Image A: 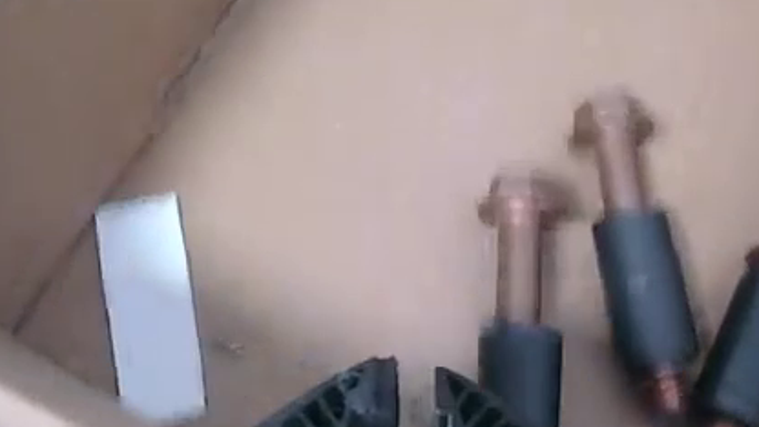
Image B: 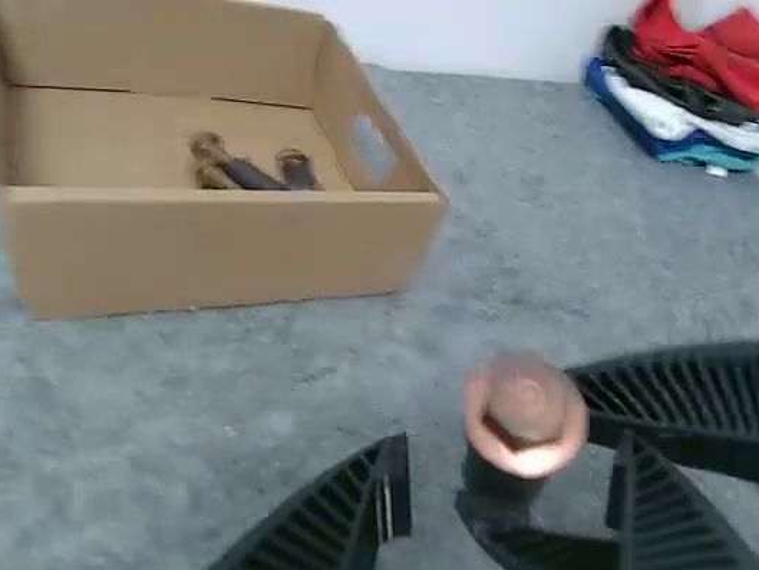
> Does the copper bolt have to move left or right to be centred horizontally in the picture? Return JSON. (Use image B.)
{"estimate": "left"}
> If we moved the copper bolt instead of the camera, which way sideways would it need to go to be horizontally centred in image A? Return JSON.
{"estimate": "left"}
